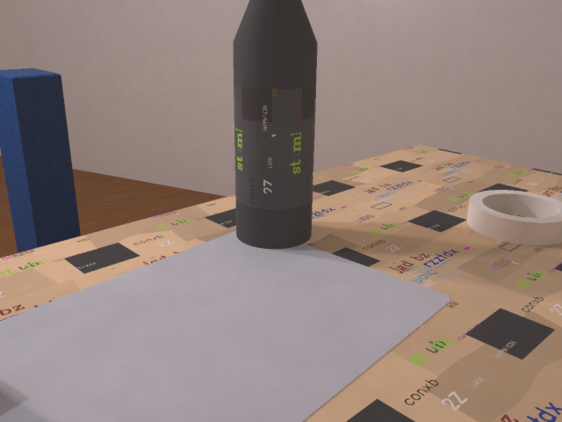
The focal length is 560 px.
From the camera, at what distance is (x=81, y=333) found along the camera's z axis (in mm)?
390

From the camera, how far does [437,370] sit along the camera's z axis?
355 mm

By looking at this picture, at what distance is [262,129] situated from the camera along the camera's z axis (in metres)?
0.491

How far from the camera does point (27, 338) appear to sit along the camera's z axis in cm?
38.3

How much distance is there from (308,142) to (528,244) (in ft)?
0.789

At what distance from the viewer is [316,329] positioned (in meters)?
0.398

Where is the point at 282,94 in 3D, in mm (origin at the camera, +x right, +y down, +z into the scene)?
(1, -100, 479)

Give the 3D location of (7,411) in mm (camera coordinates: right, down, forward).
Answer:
(-155, 113, 315)

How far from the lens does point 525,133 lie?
2.636 metres

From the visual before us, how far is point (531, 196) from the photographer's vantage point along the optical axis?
612 millimetres

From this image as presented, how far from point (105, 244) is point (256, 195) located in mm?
155

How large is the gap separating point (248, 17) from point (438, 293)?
0.921ft

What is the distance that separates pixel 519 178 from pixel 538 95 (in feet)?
6.739

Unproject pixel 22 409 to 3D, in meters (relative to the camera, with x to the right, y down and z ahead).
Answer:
(-0.147, 0.113, 0.317)

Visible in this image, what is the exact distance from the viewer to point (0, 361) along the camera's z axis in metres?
0.359

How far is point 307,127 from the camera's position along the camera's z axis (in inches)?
19.82
